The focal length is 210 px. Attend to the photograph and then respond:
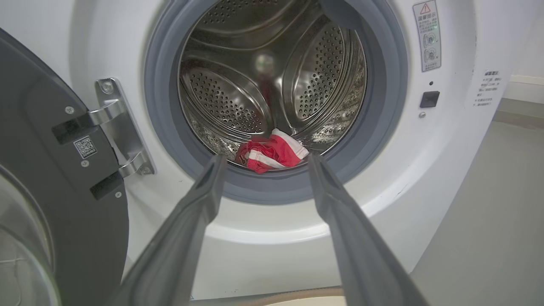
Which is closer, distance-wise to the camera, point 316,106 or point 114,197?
point 114,197

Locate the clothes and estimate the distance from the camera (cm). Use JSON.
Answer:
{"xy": [272, 151], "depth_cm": 41.8}

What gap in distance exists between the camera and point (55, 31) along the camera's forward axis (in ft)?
0.660

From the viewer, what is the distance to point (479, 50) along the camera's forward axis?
233 millimetres

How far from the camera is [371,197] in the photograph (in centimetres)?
37.2

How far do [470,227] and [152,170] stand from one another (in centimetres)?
89.4

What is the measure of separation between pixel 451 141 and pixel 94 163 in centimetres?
46.8

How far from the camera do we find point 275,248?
0.401 meters

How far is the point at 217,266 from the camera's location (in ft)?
1.387

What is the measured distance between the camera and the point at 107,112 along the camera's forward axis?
9.47 inches

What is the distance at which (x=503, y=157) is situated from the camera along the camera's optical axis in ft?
2.903

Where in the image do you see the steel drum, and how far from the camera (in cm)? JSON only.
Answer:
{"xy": [272, 85], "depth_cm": 64.1}

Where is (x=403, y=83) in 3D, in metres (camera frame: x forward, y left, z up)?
(0.269, -0.172, 0.084)

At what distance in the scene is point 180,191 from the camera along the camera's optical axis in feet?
1.119

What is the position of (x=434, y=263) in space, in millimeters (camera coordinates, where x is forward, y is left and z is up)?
(552, -447, -319)

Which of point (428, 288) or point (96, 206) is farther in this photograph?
point (428, 288)

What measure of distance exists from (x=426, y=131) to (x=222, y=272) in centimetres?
46.0

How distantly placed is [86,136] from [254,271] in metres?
0.390

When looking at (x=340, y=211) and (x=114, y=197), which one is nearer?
(x=340, y=211)
